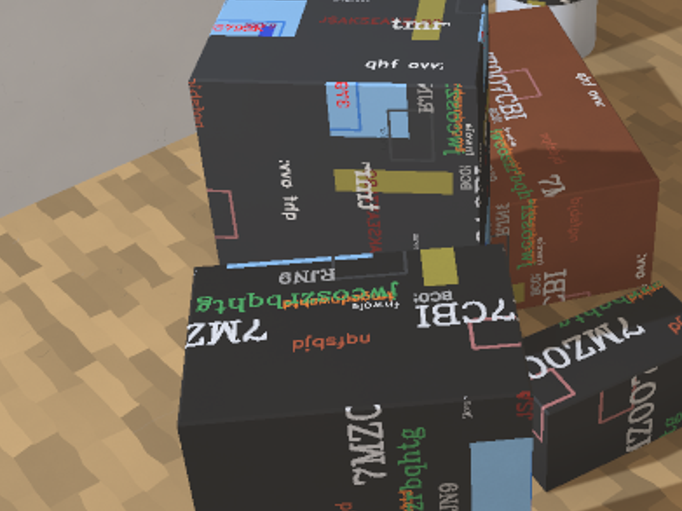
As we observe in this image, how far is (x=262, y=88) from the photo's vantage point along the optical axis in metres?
0.433

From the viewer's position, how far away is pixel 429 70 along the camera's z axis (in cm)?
43.0

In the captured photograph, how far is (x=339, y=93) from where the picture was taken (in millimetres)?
430

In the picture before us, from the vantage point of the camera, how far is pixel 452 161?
440 millimetres

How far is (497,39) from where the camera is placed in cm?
65.8

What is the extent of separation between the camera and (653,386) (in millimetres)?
500

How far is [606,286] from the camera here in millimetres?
590

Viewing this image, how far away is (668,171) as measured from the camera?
2.173ft
